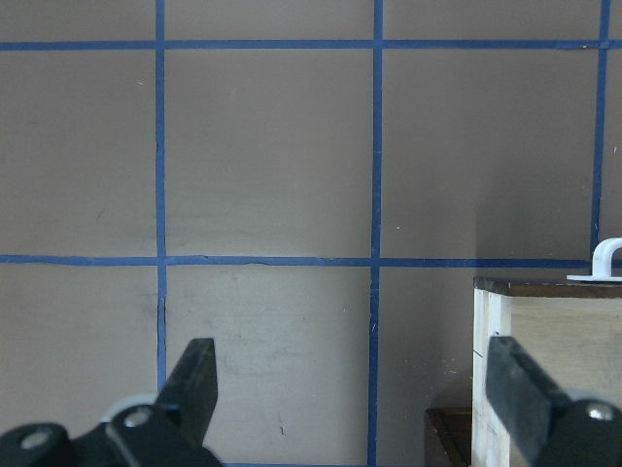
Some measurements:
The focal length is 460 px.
**Question:** Please tell me the depth of pixel (241, 149) as seen from the camera. Use inches. Round it.
**Answer:** 20

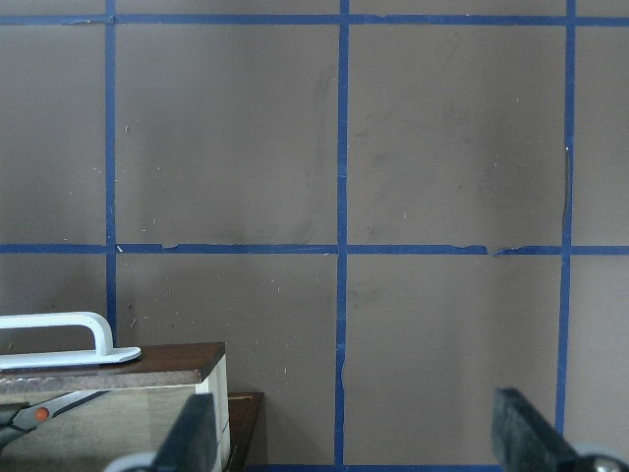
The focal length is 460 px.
**Question:** Please tell me the depth of pixel (435, 92) as seen from the camera. Use inches. Round it.
**Answer:** 19

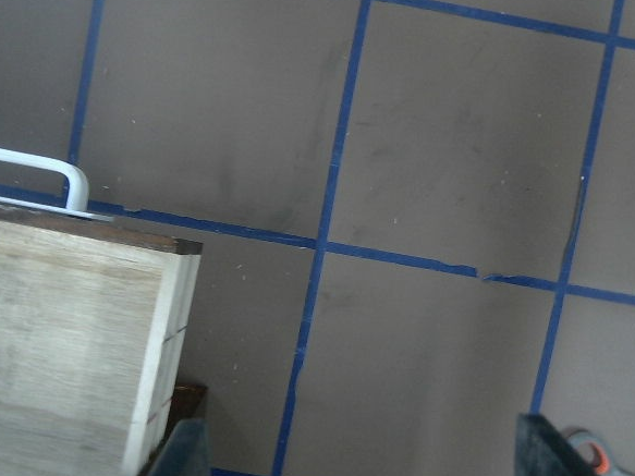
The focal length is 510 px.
**Question:** Please tell me the depth of pixel (588, 69) as seen from the camera. Use inches. Round it.
**Answer:** 19

